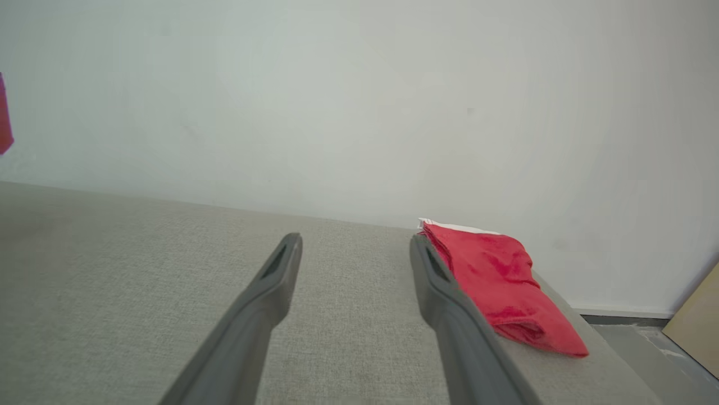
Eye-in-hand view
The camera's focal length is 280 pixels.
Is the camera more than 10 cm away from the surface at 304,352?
Yes.
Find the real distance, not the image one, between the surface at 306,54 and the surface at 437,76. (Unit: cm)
Close to 24.1 cm.
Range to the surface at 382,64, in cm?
The surface at 382,64 sits about 49.6 cm away.
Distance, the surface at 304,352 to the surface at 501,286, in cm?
Just about 22.3 cm.
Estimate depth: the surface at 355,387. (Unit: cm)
I'd say 19.2 cm.
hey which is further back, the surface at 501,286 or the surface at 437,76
The surface at 437,76.
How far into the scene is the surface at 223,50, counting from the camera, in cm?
Estimated at 47.5 cm.
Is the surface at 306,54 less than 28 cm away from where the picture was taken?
No.
